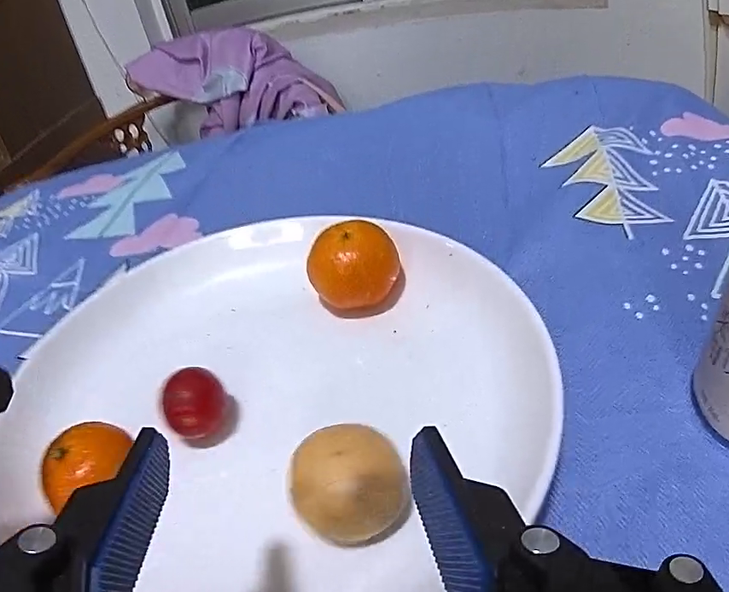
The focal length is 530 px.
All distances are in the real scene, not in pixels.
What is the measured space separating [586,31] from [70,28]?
4.471ft

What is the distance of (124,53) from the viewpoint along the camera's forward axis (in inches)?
48.27

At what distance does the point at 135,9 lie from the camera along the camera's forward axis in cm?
114.5

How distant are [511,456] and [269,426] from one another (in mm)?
108

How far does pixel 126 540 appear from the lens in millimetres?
80

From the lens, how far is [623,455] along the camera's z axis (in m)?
0.195

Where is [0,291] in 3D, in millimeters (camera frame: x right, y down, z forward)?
(-323, -6, 388)

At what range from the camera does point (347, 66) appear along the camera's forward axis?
1.232 meters

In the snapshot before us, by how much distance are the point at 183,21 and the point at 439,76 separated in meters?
0.741

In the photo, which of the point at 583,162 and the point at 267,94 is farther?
the point at 267,94

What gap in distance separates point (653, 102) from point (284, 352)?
0.399 metres

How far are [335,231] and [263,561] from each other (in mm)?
163

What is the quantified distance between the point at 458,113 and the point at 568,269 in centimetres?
22.7

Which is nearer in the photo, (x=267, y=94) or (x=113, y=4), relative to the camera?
(x=267, y=94)

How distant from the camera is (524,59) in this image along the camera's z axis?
1163 mm

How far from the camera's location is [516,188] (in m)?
0.358

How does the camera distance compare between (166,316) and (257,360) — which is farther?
(166,316)

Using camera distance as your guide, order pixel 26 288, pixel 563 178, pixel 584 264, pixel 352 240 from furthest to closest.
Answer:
pixel 26 288 > pixel 563 178 > pixel 584 264 > pixel 352 240

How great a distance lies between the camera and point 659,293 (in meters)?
0.260

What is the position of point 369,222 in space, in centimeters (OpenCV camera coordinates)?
(0.3, -3.8, 27.2)

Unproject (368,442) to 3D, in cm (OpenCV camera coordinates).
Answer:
(0.2, 5.0, 17.7)

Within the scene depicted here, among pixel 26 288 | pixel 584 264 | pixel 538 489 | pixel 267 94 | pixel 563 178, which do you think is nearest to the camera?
pixel 538 489

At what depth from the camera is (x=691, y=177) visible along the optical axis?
32.6 cm
